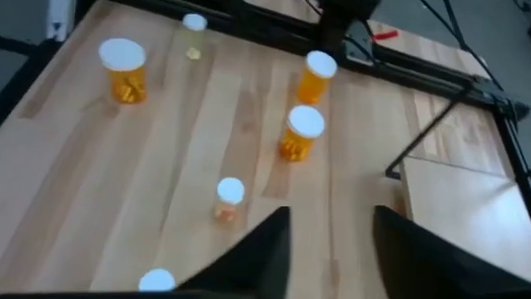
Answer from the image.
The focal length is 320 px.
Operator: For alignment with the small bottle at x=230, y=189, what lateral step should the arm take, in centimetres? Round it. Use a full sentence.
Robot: Taken left-right from the claw, the small bottle at x=230, y=189 is located 9 cm left.
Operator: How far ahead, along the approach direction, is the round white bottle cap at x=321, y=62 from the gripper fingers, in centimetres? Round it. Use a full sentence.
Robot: In the pointing direction, the distance still to close between the jaws and the round white bottle cap at x=321, y=62 is 38 cm.
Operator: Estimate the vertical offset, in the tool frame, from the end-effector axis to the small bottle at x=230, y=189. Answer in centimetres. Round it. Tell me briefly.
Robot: Move the gripper 7 cm down.
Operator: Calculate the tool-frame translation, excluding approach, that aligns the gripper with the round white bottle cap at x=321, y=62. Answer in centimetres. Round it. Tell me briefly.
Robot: Move the gripper 1 cm right and 4 cm up.
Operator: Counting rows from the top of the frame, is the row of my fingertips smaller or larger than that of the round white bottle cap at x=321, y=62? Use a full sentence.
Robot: The row number is larger for the fingertips.
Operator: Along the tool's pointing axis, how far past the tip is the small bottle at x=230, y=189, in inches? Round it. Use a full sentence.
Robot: Ignoring sideways offset, the small bottle at x=230, y=189 is ahead of the fingertips along the gripper's pointing direction by 8 in.
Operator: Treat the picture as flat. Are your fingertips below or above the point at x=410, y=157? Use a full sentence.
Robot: In the picture, the fingertips are below the point at x=410, y=157.
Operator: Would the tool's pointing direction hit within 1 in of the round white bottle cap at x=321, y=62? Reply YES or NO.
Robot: NO
